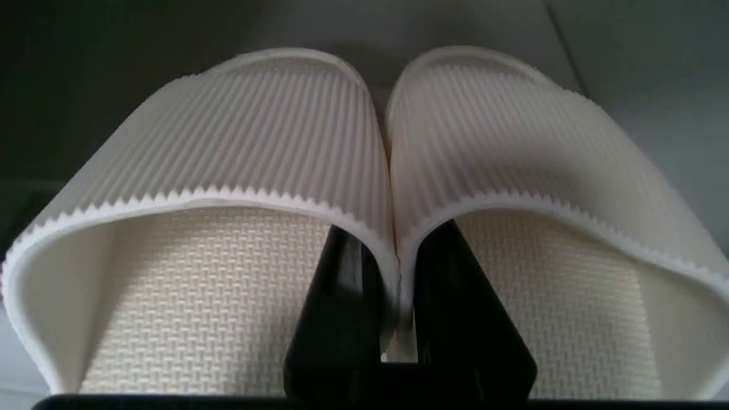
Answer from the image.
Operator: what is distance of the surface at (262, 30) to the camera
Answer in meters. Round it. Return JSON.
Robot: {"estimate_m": 0.26}
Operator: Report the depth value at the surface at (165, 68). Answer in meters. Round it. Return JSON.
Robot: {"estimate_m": 0.27}
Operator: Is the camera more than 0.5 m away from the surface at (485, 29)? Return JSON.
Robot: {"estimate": false}
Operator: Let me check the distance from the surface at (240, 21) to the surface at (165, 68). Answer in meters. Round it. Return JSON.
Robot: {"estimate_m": 0.07}
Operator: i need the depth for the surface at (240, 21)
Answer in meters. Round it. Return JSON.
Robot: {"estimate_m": 0.25}
